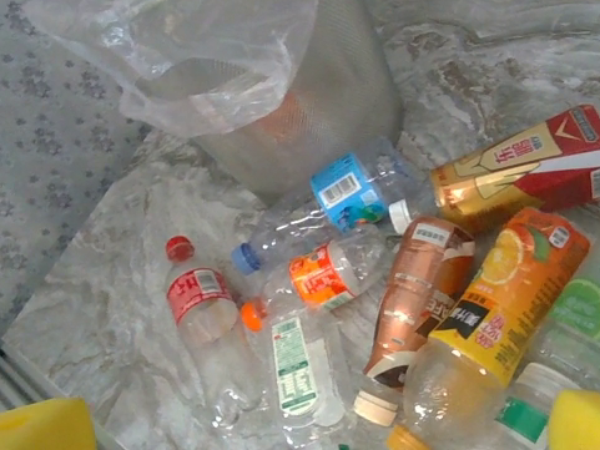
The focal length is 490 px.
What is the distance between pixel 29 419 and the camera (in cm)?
8.1

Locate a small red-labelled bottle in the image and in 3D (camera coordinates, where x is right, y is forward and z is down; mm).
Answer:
[200,301], at (-95, 469, 73)

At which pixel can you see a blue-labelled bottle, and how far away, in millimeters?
(346, 190), 441 millimeters

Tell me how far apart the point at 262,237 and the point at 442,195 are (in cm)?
18.5

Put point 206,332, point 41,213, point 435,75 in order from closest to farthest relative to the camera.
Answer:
point 206,332
point 435,75
point 41,213

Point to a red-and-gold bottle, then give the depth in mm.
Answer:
[527, 163], 371 mm

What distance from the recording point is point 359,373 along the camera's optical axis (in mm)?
415

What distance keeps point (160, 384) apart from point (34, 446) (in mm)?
473

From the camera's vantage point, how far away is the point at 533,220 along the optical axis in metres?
0.348

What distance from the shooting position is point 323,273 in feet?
1.385

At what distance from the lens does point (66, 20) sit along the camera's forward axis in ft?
1.123

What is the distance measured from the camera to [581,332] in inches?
11.69

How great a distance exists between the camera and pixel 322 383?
0.367m

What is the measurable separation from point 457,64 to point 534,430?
0.412 metres

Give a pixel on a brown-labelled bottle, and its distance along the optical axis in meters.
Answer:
(414,309), 0.366 meters

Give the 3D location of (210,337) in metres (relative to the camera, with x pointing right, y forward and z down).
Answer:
(-0.084, 0.459, 0.106)

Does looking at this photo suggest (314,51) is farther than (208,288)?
No

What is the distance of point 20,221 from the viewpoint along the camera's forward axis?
75.3 centimetres

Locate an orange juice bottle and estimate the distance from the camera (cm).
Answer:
(502, 309), 32.8 cm

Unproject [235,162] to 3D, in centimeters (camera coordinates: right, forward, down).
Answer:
(-6.4, 48.7, -6.2)

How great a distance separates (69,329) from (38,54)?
0.405 m
